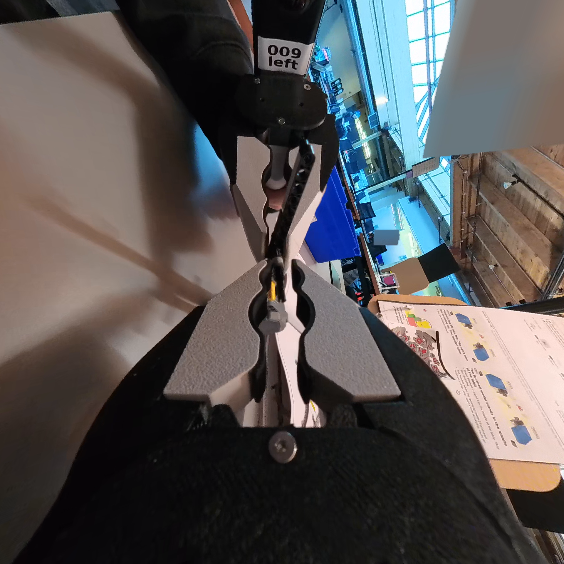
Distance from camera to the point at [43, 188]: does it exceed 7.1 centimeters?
Yes

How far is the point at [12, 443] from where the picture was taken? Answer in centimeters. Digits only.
8.9

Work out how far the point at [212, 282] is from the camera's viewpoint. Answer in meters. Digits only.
0.216

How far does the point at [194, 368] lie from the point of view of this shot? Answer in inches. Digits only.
2.7

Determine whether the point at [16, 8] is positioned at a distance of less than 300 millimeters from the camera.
Yes

